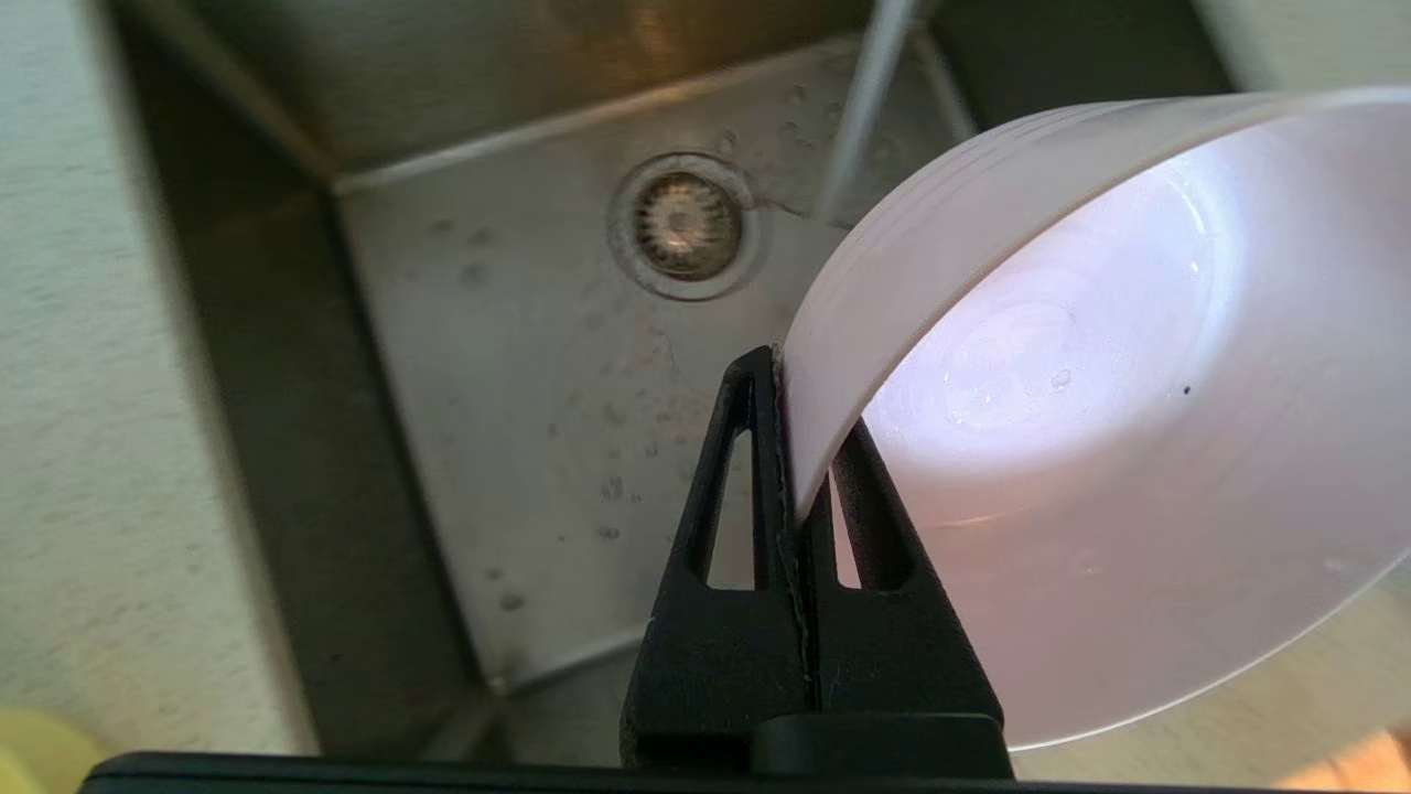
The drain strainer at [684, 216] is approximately eleven centimetres in width.
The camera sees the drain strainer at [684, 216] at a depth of fifty-four centimetres.
